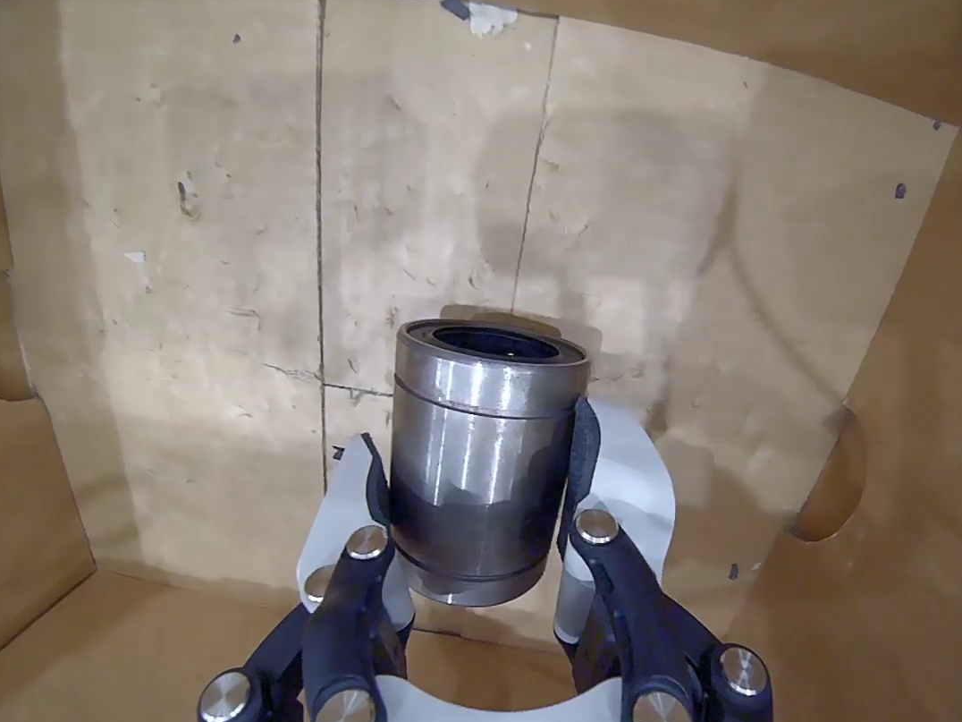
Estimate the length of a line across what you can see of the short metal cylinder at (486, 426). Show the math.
Real size: about 7.6 cm
Edges: (473, 605), (495, 324)
Apparent size = sqrt((495 - 473)^2 + (605 - 324)^2) = 282 px
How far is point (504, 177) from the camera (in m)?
0.120
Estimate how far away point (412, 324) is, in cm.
11.4
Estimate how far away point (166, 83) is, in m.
0.114
